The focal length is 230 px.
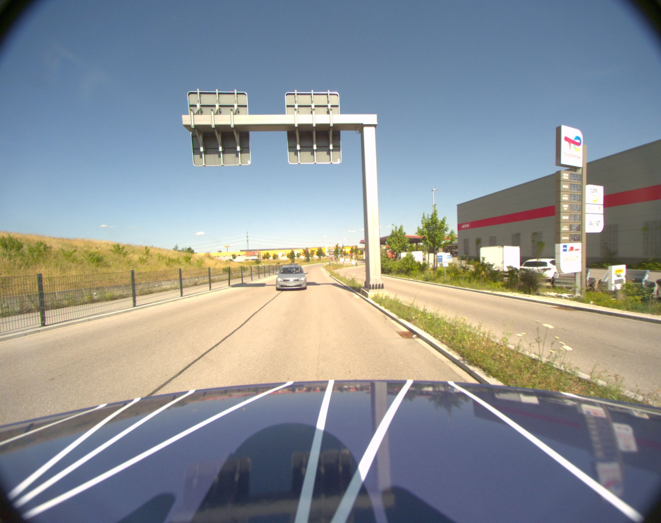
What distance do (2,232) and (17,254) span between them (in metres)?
10.5

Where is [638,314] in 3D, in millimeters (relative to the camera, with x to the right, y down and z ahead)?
(8480, 1394, 6425)

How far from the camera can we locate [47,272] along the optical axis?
507 inches

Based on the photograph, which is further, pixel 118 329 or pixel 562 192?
pixel 562 192

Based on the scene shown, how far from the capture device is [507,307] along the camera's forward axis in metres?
7.63

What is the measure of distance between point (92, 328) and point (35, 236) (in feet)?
87.4

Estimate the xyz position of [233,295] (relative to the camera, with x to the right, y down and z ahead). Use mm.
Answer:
(-5379, 1688, 12659)

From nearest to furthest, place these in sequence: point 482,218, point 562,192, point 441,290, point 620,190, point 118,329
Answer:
1. point 118,329
2. point 562,192
3. point 441,290
4. point 620,190
5. point 482,218

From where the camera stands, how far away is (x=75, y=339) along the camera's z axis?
5515 mm

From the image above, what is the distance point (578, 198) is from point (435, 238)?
8.77m

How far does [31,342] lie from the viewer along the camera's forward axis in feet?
17.5

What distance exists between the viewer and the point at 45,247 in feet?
56.9

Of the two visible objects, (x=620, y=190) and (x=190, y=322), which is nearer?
(x=190, y=322)

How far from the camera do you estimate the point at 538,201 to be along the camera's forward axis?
24180 mm

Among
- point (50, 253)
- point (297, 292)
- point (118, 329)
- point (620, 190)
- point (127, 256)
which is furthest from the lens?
point (127, 256)

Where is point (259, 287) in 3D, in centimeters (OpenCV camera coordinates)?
(-509, 166, 1643)

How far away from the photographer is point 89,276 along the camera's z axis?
15.8 metres

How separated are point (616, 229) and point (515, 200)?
31.7 ft

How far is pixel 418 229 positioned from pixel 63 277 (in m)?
23.9

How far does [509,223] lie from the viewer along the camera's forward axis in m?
27.7

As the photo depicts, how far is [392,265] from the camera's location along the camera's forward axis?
23241 mm

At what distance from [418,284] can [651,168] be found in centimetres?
1868

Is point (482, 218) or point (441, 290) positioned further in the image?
point (482, 218)
